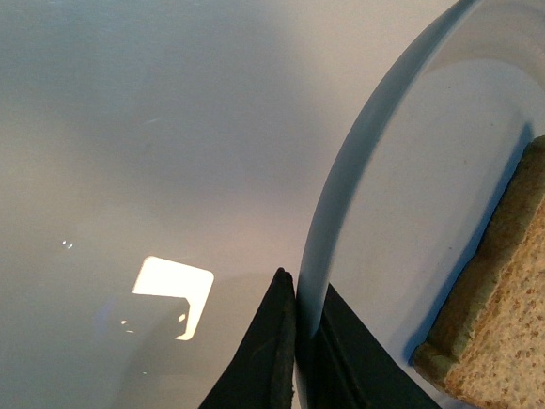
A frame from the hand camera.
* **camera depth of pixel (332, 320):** 7.9 cm.
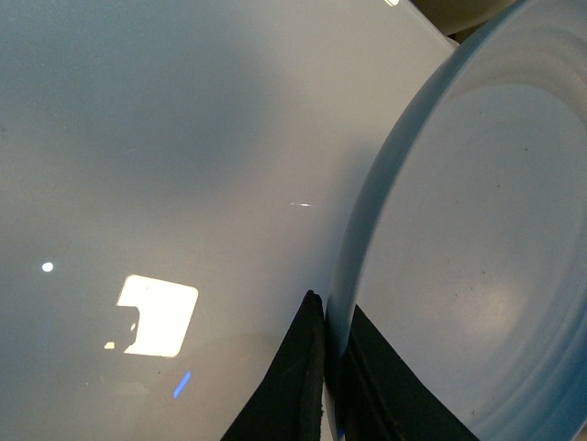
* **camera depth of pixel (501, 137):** 13.4 cm.
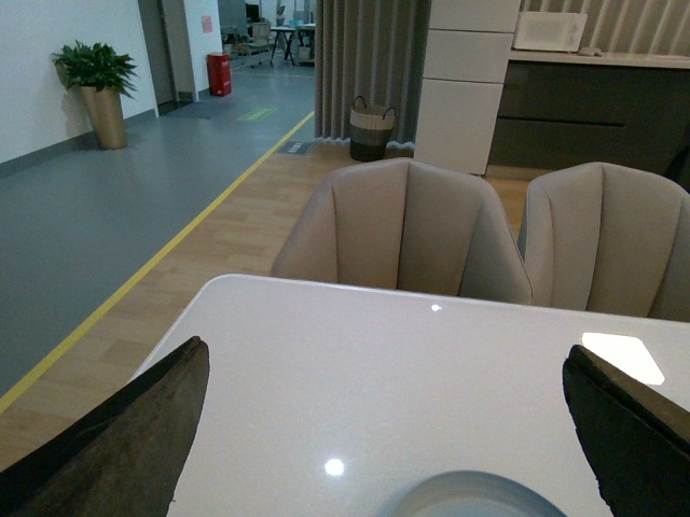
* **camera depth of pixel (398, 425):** 51.8 cm.
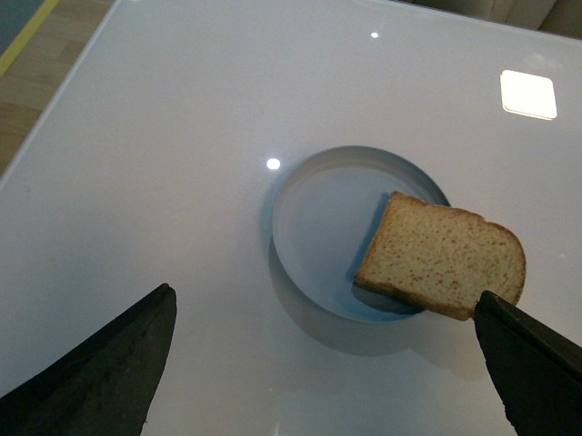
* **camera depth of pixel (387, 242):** 36.2 cm.
